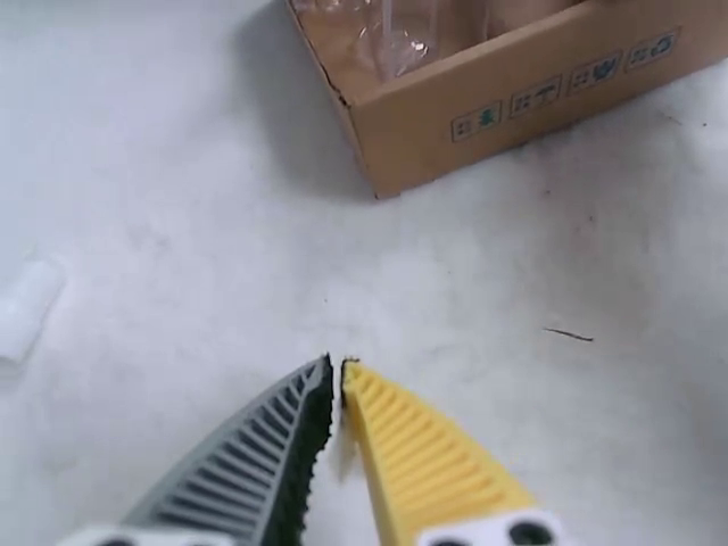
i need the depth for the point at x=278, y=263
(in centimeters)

19.1 cm

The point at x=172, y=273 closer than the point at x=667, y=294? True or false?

false

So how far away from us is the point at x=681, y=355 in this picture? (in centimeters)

15.0 cm

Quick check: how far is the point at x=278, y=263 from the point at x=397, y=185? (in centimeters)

5.3 cm

